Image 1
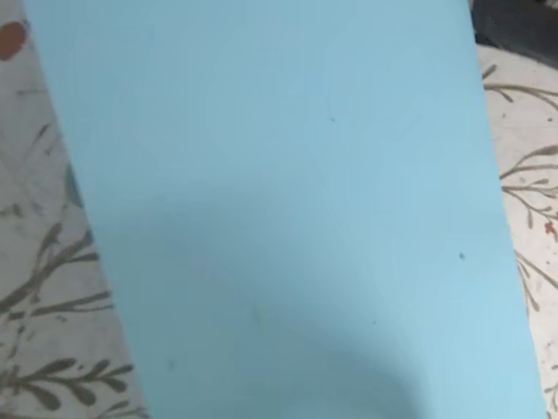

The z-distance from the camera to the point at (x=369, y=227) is 0.10 metres.
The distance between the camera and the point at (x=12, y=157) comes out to 0.11 metres.
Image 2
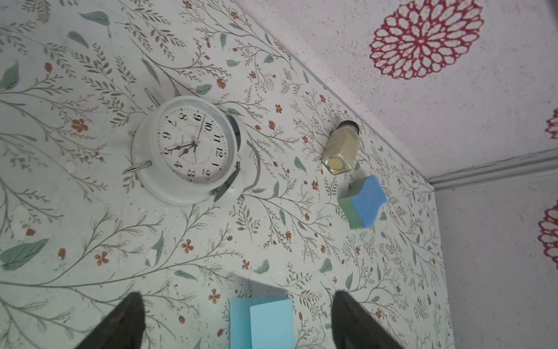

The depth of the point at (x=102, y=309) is 0.20 metres.
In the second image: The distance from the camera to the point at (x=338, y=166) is 0.47 metres.
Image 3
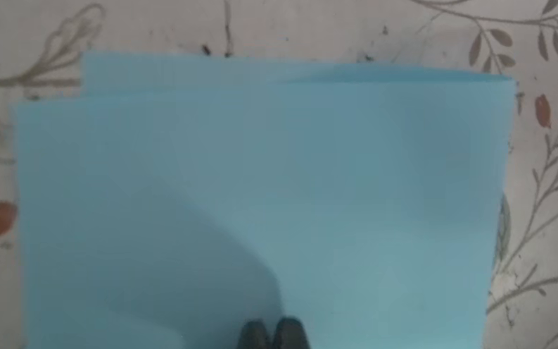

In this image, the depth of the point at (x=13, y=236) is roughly 0.08 metres.
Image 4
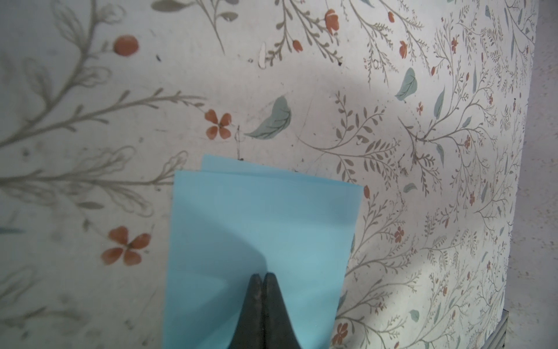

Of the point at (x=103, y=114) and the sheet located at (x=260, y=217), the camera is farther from the sheet located at (x=260, y=217).
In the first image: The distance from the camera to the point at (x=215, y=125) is 0.09 metres.
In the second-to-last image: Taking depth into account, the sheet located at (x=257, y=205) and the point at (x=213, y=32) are 0.03 metres apart.
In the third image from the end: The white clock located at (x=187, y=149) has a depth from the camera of 0.25 metres.
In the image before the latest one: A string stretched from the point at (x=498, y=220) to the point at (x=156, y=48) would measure 0.11 metres.
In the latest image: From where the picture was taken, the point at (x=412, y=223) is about 0.18 metres away.
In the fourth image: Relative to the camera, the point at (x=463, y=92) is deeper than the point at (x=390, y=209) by 0.05 metres.
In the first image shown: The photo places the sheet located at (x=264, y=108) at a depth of 0.09 metres.
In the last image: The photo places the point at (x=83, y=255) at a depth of 0.06 metres.
